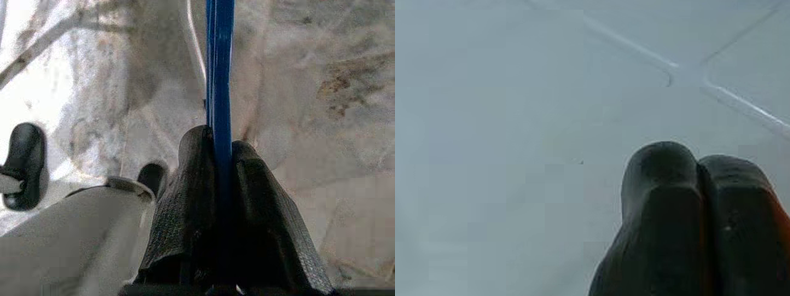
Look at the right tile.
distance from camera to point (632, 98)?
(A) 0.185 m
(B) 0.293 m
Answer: (A) 0.185 m
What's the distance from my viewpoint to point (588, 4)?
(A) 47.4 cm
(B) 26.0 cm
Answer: (B) 26.0 cm
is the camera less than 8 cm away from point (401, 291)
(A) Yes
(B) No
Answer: (B) No
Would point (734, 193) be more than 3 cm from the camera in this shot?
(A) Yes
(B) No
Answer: (A) Yes
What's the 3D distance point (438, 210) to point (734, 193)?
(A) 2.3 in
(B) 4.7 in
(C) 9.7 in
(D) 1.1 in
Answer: (B) 4.7 in
